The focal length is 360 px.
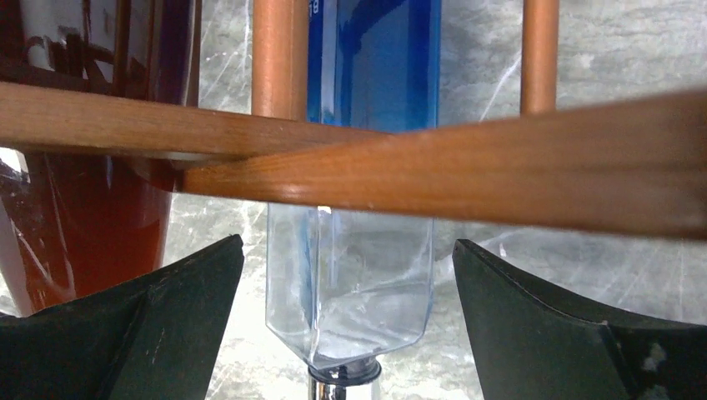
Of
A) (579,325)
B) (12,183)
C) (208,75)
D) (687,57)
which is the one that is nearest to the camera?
(579,325)

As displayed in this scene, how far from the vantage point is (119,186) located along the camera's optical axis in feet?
0.362

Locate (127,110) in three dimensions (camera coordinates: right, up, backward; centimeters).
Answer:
(-4.0, 1.5, -6.2)

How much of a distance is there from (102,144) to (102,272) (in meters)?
0.073

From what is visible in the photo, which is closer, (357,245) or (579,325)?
(579,325)

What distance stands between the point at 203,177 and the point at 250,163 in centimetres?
3.7

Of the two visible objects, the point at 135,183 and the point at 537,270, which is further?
the point at 537,270

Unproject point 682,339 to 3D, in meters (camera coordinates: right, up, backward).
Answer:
(0.039, -0.017, -0.044)

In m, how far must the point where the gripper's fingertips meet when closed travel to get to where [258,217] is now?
0.121

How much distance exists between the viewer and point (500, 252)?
22.3 centimetres

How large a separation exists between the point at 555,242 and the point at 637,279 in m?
0.049

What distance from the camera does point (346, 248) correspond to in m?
0.140

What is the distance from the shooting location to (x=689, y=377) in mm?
46

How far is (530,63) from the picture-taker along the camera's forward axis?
5.37 inches

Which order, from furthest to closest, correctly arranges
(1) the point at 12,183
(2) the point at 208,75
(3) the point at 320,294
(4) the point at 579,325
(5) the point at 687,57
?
1. (2) the point at 208,75
2. (5) the point at 687,57
3. (3) the point at 320,294
4. (1) the point at 12,183
5. (4) the point at 579,325

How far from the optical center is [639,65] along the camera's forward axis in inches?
8.16

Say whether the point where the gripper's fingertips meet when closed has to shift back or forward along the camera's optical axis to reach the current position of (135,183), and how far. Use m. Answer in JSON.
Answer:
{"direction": "back", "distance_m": 0.036}

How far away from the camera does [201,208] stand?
0.853 ft

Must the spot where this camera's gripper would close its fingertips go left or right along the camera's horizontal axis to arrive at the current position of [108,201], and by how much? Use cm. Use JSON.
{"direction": "left", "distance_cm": 7.1}

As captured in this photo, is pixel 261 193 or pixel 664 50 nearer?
pixel 261 193

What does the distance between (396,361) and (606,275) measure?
138 mm

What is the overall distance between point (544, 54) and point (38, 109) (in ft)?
0.488

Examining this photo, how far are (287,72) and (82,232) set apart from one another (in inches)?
3.27

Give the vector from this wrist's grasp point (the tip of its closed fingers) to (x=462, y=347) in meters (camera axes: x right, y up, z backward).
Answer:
(0.070, -0.075, -0.078)

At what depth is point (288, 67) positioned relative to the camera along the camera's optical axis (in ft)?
0.263

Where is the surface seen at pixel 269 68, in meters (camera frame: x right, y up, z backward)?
(-0.020, 0.029, -0.079)

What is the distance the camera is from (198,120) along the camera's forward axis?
68mm
